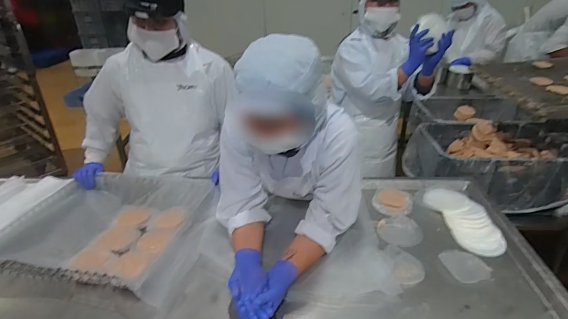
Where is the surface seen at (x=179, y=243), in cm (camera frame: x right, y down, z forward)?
(-28.2, 22.5, 94.1)

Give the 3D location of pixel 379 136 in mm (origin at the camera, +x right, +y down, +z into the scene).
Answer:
(451, -107, 1647)

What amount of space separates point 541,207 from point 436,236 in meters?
0.672

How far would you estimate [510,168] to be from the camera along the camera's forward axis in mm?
1297

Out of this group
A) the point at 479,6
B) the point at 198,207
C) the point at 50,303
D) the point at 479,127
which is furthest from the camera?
the point at 479,6

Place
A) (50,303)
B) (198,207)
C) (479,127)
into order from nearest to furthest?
(50,303) → (198,207) → (479,127)

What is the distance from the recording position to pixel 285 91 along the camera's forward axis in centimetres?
68.9

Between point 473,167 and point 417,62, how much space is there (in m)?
0.450

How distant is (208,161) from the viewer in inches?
53.98

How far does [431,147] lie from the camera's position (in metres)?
1.466

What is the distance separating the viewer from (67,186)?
1.186 meters

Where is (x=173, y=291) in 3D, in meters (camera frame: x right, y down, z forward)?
(-0.255, 0.306, 0.812)

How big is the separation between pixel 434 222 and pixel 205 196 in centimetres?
70.1

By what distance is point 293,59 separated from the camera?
72.7 centimetres

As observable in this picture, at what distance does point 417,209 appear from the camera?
109.8cm

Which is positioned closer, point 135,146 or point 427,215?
point 427,215

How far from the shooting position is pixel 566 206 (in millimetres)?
1324

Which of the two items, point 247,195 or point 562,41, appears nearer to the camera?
point 247,195

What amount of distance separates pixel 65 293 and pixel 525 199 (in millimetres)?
1521

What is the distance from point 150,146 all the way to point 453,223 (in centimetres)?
103.8

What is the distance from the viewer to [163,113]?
4.064 ft

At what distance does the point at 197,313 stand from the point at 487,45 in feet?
8.421
